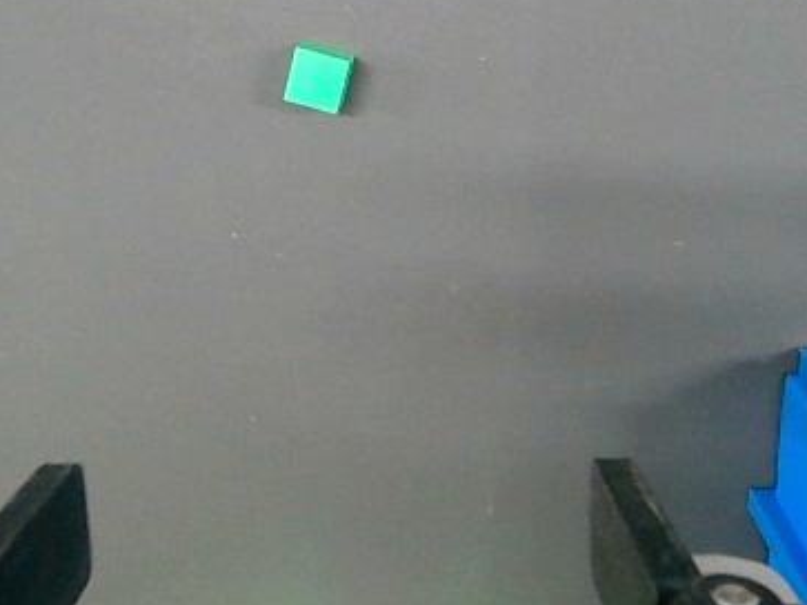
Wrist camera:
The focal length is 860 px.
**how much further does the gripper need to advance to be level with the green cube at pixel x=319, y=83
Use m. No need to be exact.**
0.40 m.

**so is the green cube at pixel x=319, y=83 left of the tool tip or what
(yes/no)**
Yes.

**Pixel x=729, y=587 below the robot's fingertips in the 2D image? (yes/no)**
Yes.

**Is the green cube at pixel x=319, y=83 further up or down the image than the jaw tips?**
Up.

